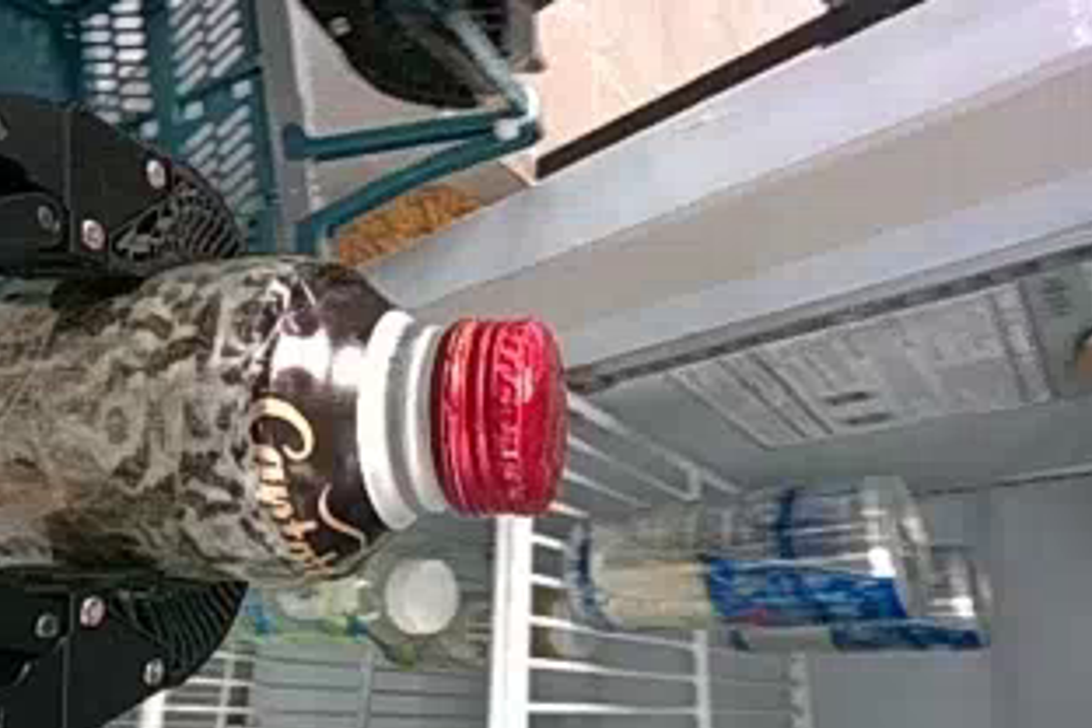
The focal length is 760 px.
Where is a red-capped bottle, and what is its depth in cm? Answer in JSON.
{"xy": [215, 421], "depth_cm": 12.3}
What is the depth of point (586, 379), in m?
0.368
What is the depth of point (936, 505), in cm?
51.6
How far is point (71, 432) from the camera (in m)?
0.133
